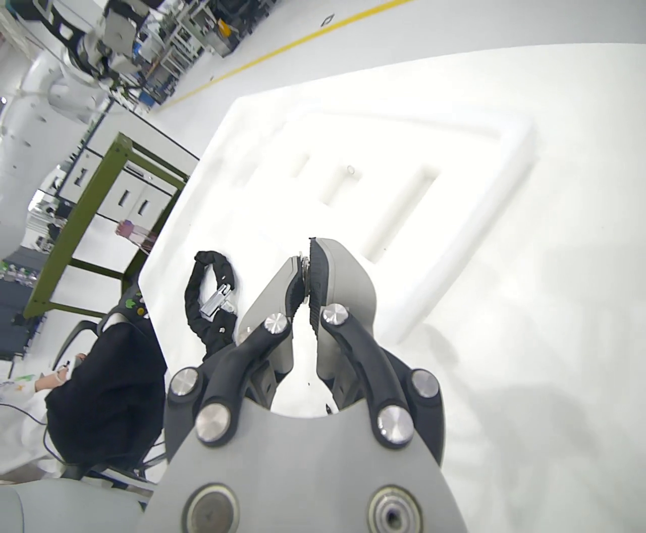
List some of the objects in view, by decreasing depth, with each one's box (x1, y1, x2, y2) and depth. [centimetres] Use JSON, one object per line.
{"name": "white drawer cabinet", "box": [127, 185, 171, 229], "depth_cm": 168.7}
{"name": "white drawer cabinet", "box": [97, 172, 146, 221], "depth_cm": 157.3}
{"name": "white drawer cabinet", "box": [58, 150, 102, 203], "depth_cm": 150.5}
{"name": "black office chair", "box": [52, 284, 166, 490], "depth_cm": 60.8}

